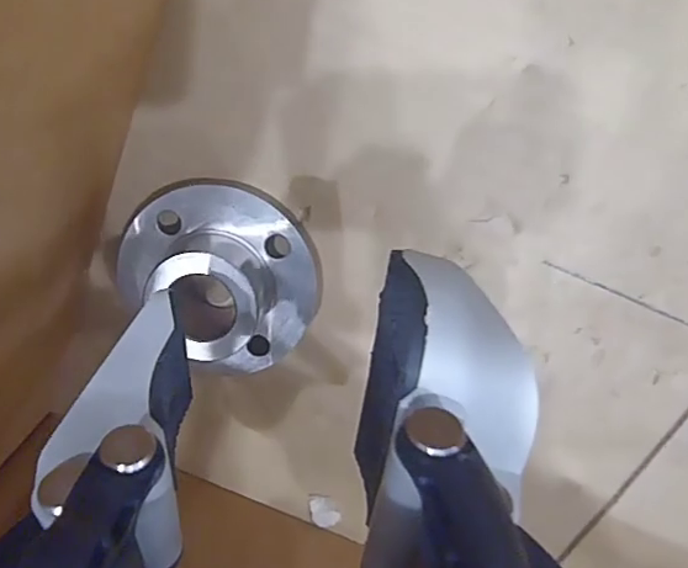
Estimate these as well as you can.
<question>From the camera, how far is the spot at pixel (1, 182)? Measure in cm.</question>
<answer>about 10 centimeters</answer>
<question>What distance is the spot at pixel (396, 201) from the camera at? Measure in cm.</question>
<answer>about 16 centimeters</answer>
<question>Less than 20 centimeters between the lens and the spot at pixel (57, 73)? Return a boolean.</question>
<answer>true</answer>
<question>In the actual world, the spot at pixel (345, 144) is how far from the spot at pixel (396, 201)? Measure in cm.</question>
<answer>about 2 centimeters</answer>
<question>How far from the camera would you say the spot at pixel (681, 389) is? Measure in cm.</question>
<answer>about 17 centimeters</answer>
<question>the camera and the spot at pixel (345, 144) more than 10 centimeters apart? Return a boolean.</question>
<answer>true</answer>
